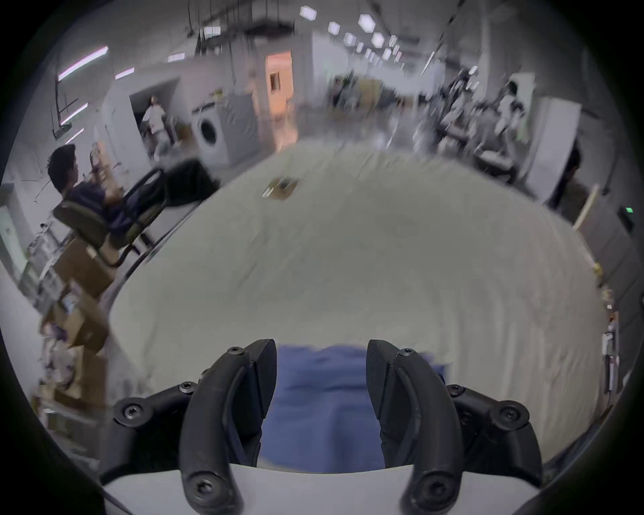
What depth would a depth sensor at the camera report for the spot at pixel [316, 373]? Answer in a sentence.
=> The spot at pixel [316, 373] lies at roughly 8.5 in from the camera.
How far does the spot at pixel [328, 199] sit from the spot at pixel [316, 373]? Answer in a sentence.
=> Taking depth into account, the spot at pixel [316, 373] and the spot at pixel [328, 199] are 16.0 in apart.
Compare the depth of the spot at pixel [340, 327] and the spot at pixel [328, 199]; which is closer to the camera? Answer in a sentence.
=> In the comparison between the spot at pixel [340, 327] and the spot at pixel [328, 199], the closer to the camera is the spot at pixel [340, 327].
